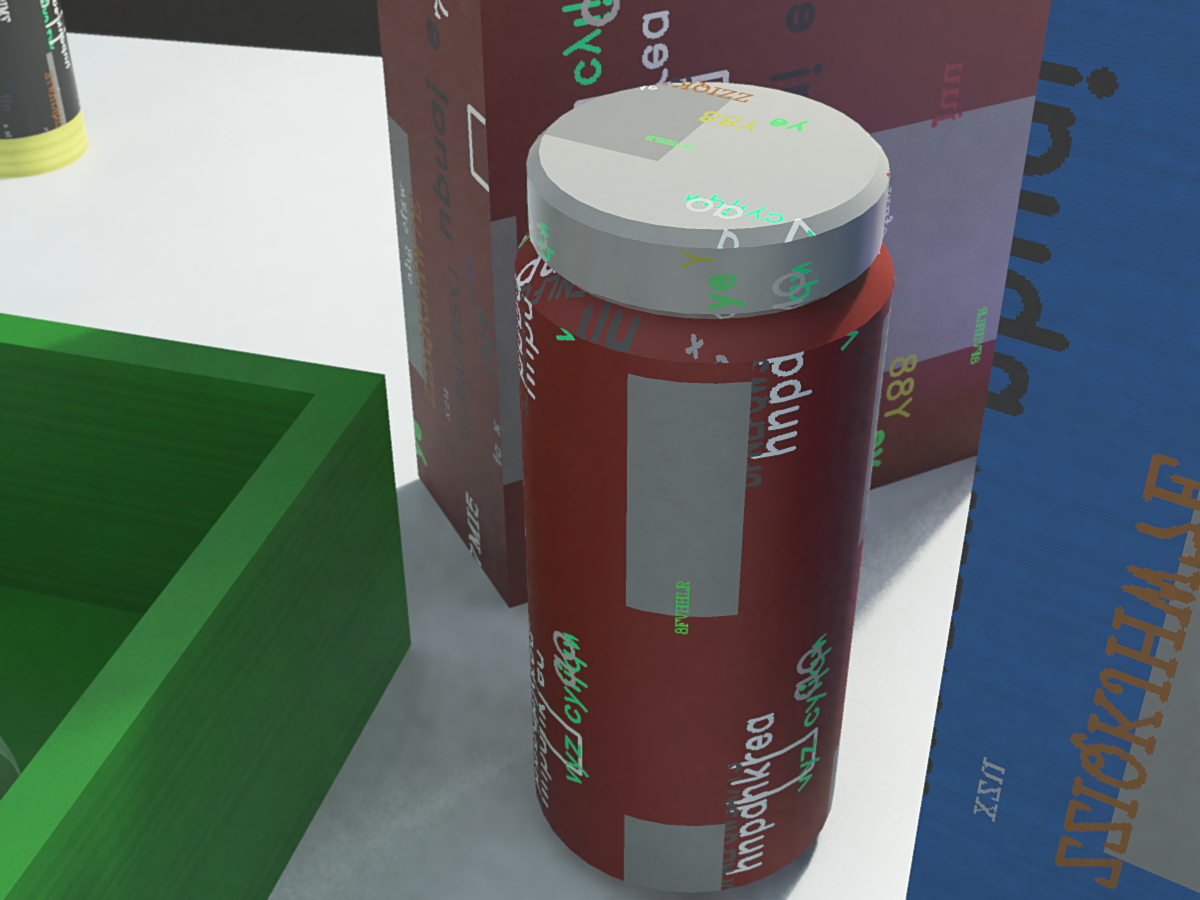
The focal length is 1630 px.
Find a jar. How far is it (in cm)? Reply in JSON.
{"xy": [697, 469], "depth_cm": 25.4}
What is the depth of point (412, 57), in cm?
34.4
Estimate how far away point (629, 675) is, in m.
0.283
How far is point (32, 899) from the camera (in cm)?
23.4
